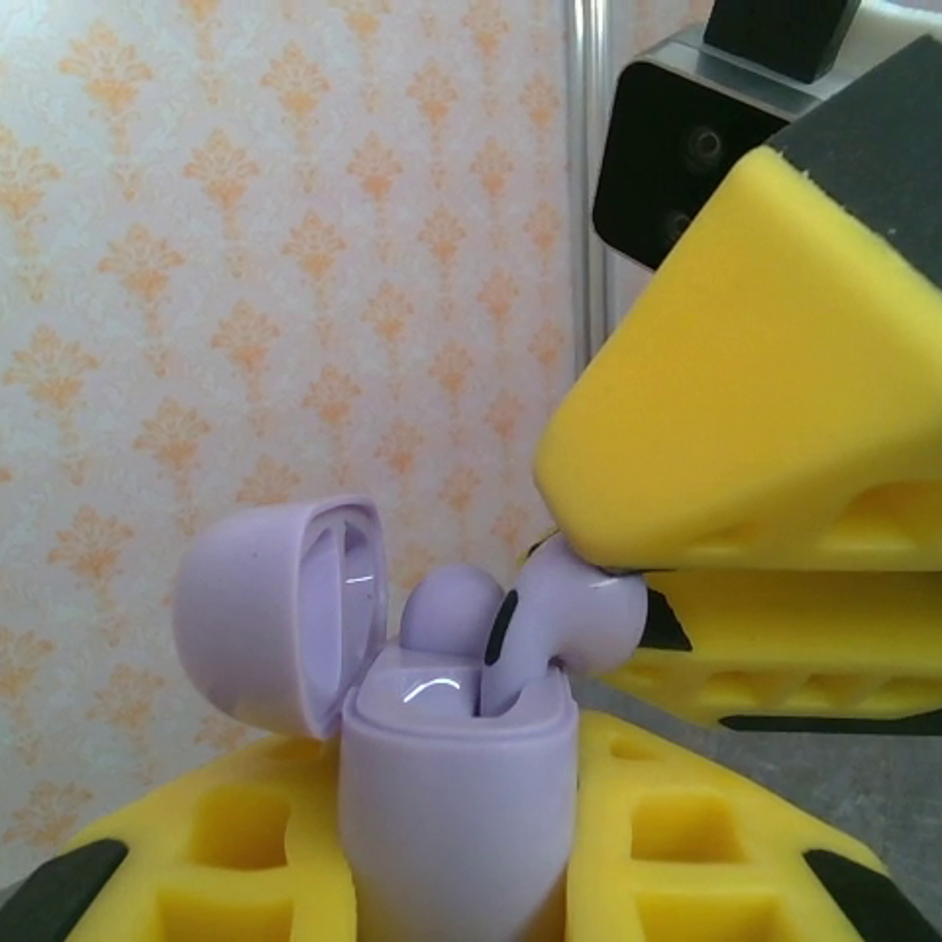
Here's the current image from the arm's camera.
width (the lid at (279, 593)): 1.9cm.
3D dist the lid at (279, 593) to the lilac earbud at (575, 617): 2.8cm.
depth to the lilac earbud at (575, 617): 7.2cm.
